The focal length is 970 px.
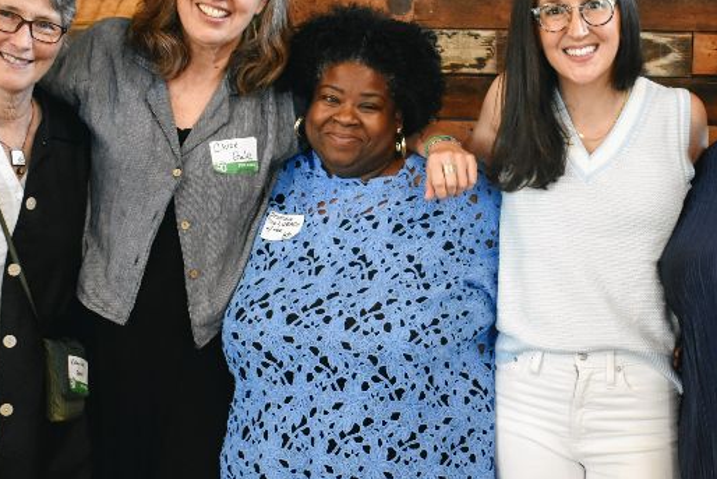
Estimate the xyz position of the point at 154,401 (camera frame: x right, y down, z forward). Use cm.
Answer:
(-45, 36, 223)

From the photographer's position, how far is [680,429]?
1940mm

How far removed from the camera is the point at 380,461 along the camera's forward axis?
198cm

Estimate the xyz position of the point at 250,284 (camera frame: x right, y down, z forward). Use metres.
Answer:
(-0.22, 0.09, 2.10)

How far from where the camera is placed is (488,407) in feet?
6.79

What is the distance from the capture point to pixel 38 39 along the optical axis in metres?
2.07

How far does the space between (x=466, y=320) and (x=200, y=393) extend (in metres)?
0.63

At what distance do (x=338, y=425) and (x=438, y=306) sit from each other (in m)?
0.31

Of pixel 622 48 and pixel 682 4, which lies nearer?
pixel 622 48

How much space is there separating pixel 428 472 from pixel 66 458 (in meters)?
0.78

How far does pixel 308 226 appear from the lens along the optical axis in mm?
2095

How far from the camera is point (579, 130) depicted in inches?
81.5

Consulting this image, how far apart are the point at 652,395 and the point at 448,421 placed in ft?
1.39

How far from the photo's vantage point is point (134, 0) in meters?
2.76

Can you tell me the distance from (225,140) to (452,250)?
56 centimetres

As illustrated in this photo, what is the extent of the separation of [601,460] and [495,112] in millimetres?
810

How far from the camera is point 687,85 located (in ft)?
8.13

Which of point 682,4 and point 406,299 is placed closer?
point 406,299

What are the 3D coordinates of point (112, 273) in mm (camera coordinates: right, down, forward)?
(-524, 72, 2169)

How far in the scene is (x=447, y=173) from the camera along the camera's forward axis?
2.03m
